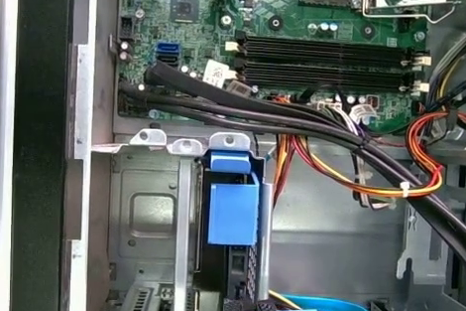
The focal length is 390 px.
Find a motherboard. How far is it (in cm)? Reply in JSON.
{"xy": [246, 1], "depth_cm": 30.3}
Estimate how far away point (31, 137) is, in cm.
14.4
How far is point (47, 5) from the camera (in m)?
0.143
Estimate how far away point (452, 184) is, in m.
0.279
